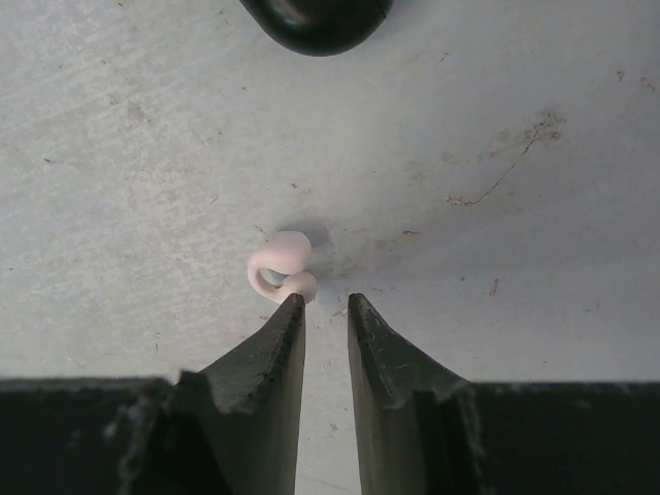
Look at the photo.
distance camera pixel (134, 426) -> 3.7 centimeters
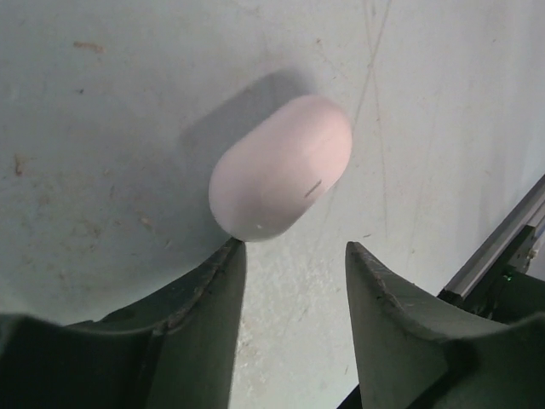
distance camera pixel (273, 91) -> 14.6 centimeters
